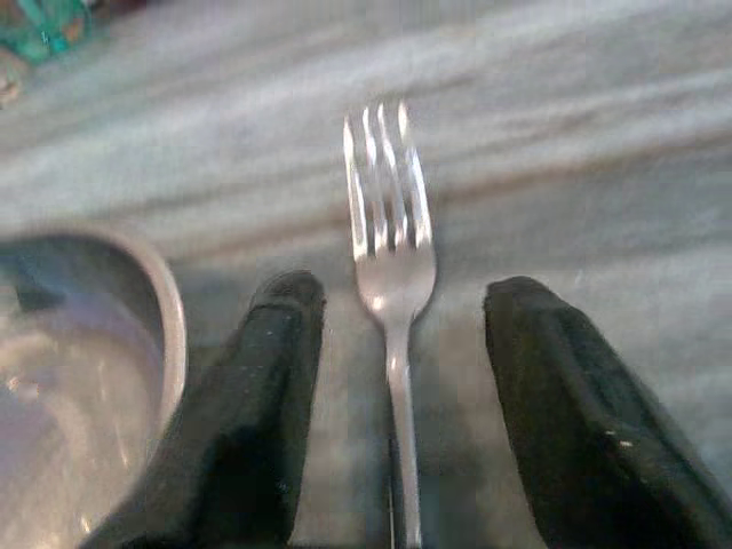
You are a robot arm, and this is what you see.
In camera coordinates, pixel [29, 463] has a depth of 4.7 inches.
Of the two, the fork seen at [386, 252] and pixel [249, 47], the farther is pixel [249, 47].
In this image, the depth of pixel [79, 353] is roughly 5.3 inches.
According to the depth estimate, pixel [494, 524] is 3.1 inches from the camera.
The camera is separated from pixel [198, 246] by 5.8 inches.
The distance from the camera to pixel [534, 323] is 3.2 inches.
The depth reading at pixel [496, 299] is 4.2 inches.
